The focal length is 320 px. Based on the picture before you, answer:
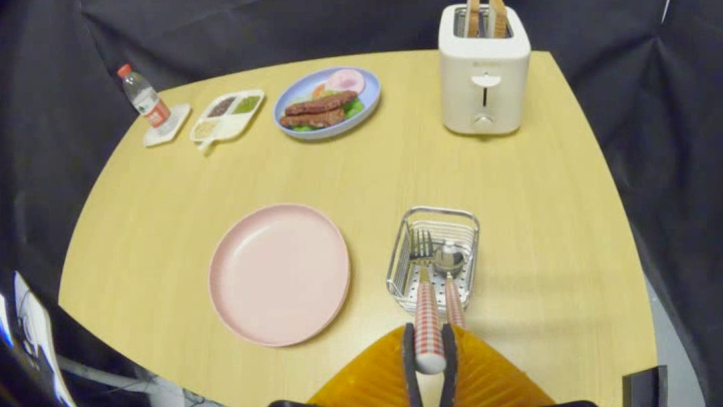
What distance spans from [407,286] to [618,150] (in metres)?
0.99

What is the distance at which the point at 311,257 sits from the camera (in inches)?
16.13

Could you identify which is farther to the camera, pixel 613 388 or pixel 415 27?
pixel 415 27

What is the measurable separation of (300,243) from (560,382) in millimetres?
369

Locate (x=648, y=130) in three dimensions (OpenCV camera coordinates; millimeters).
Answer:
(827, -244, 646)

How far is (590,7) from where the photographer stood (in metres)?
0.51

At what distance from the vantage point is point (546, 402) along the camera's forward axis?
0.217 feet

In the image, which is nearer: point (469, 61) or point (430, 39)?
point (469, 61)

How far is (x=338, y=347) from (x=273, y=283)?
4.87 inches

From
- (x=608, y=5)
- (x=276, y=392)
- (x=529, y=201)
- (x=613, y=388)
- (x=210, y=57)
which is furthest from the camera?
(x=210, y=57)

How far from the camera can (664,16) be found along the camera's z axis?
404mm

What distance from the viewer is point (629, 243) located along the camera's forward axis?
12.03 inches

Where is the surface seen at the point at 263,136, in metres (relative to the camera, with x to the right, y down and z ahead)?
(-0.191, -0.138, 0.580)

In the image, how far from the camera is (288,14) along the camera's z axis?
67.5 centimetres

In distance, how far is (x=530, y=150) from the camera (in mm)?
441

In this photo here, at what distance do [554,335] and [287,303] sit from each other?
1.031ft

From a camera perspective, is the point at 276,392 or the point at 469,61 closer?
the point at 276,392

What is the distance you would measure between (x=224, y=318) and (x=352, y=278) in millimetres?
180

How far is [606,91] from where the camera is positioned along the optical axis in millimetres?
733

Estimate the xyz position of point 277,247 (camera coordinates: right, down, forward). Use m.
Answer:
(-0.117, 0.067, 0.428)

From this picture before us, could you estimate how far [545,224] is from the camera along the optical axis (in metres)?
0.37

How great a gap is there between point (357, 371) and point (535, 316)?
0.29m

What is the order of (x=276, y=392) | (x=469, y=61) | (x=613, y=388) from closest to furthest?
(x=613, y=388)
(x=276, y=392)
(x=469, y=61)
